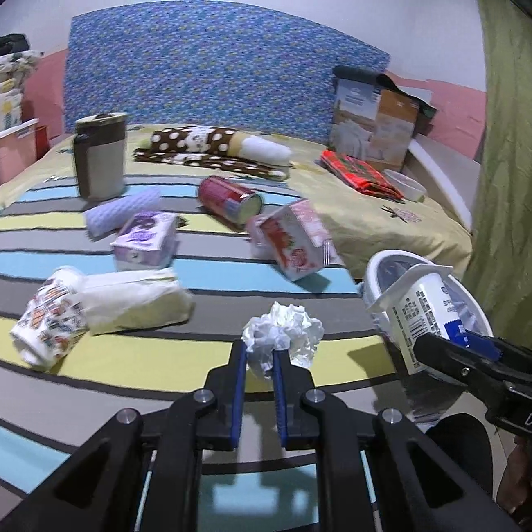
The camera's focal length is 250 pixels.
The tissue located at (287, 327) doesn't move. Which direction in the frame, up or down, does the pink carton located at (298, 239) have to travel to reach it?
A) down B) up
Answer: A
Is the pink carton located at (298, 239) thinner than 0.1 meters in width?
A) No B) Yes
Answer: B
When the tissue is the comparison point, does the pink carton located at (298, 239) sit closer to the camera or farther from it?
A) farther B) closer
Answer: A
